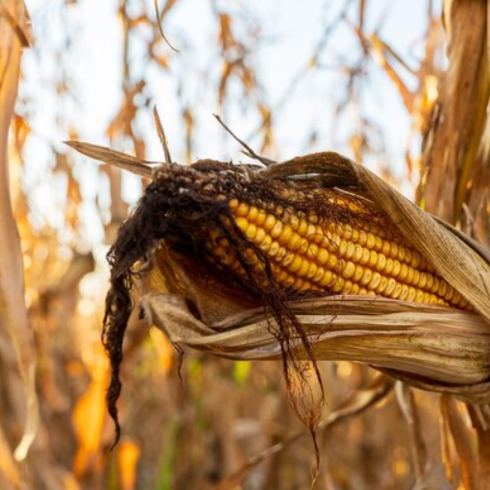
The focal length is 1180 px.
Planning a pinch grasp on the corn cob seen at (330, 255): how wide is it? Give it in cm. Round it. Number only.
5
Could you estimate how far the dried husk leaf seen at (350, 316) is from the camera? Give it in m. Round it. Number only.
0.61
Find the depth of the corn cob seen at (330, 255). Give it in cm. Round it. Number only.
59
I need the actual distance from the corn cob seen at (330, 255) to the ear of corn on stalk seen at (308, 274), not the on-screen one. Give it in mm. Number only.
15
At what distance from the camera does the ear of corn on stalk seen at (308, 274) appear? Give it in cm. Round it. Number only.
59
